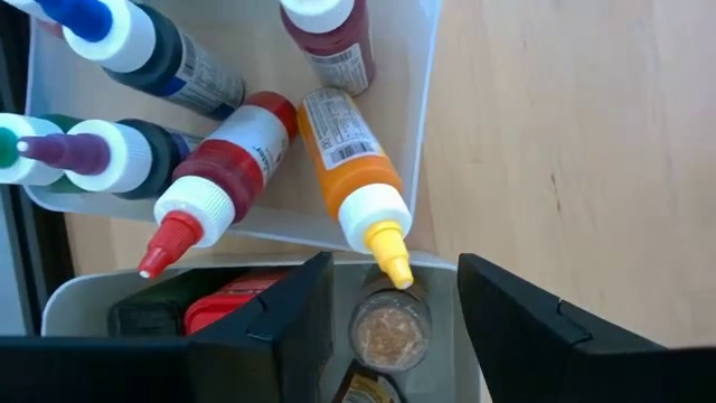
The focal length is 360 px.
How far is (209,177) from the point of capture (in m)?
0.14

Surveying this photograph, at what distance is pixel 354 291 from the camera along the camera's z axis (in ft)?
0.72

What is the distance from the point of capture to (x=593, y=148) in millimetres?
208

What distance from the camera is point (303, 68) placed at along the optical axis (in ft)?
0.72

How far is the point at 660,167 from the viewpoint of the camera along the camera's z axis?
20.5 cm

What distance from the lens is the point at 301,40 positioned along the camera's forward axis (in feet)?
0.46

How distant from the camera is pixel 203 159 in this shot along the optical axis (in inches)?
5.81

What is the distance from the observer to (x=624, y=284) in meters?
0.21

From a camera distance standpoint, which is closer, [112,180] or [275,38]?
[112,180]

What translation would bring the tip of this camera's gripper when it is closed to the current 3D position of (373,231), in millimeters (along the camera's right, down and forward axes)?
(-6, -10, 25)

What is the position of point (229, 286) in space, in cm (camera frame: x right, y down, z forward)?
(-5.8, 3.6, 15.9)

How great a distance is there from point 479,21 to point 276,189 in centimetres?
15.7

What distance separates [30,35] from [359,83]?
213 millimetres

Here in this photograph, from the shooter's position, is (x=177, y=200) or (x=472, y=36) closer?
(x=177, y=200)

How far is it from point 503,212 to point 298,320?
0.18 meters

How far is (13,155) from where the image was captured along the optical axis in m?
0.13

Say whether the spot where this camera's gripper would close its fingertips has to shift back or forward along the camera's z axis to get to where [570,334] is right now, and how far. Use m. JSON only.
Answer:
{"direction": "back", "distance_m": 0.049}

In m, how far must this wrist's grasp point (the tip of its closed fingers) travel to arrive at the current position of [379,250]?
0.02

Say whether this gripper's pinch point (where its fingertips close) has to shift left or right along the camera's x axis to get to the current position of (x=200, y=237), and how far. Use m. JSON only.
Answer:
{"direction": "left", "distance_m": 0.072}

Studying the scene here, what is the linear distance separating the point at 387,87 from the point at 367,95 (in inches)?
0.51

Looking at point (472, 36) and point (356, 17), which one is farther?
point (472, 36)

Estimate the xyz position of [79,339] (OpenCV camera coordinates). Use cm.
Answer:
(-2.8, 1.3, 3.6)

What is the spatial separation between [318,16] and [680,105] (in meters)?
0.21

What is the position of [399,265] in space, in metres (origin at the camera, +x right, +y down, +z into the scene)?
(0.014, 0.021, 0.126)

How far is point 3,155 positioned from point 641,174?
0.989 ft
